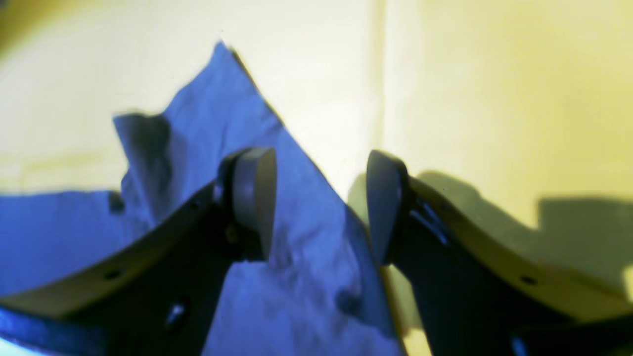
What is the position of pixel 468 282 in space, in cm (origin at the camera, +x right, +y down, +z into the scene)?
(3.4, 2.3, 6.0)

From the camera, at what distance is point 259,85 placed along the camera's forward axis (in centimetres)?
20.1

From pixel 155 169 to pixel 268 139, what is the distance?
0.106 m

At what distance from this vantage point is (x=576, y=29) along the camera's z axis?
0.129m

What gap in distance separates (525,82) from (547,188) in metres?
0.054

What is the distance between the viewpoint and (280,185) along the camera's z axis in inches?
7.19

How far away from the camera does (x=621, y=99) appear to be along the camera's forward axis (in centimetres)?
11.9

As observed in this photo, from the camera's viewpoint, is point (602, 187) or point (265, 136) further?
point (265, 136)

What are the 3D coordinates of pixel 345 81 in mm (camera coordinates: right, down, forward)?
(18, -62, 174)

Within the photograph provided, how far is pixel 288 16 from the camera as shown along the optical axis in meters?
0.199

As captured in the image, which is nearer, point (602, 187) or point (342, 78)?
point (602, 187)

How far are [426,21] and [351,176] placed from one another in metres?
0.101

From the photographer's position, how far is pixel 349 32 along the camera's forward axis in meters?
0.178

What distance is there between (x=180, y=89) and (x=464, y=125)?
0.220 m

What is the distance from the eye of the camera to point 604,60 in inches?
4.85

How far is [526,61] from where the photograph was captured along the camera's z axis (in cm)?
13.6

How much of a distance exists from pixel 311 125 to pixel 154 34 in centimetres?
19.8

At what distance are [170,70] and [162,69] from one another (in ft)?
0.037

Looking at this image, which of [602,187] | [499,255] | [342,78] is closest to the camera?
[499,255]

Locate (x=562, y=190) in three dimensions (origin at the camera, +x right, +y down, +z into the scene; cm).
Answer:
(11.2, 0.5, 12.3)

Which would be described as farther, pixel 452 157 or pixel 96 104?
pixel 96 104

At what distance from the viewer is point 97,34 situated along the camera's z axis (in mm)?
291

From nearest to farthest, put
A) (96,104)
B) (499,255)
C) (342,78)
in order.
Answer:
(499,255), (342,78), (96,104)
